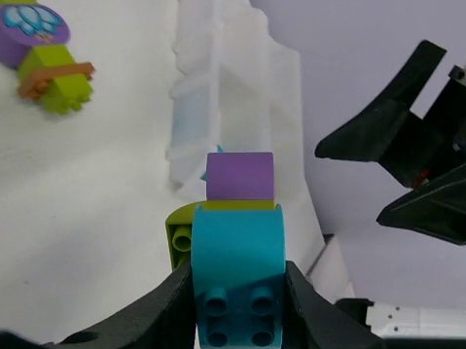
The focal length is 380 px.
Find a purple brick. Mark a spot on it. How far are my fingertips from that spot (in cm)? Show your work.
Where the fingertips would meet: pixel (241, 265), depth ≈ 14.9 cm
Purple brick: pixel (239, 176), depth ≈ 17.3 cm
Forward = object depth − fingertip depth = 17.3 − 14.9 = 2.4 cm
Right of the fingertips ≈ -0.2 cm
Down from the fingertips ≈ -3.8 cm
Total distance = √(forward² + right² + down²) = √(2.4² + (-0.2)² + (-3.8)²) = 4.5 cm
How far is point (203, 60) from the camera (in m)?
0.487
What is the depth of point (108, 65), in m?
0.429
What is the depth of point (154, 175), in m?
0.468
